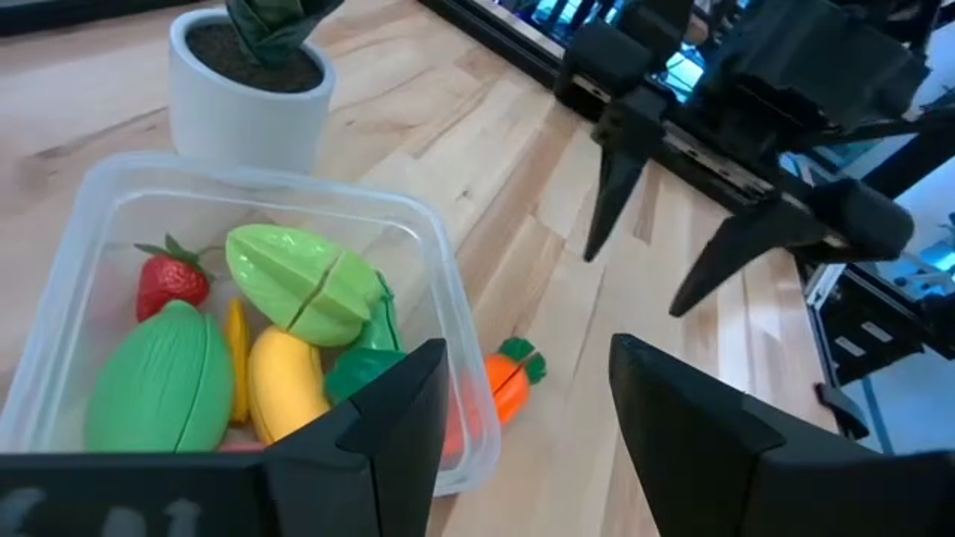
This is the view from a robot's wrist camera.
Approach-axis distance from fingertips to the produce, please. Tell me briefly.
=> About 10.4 cm along the axis.
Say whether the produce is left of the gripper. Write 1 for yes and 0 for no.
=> 1
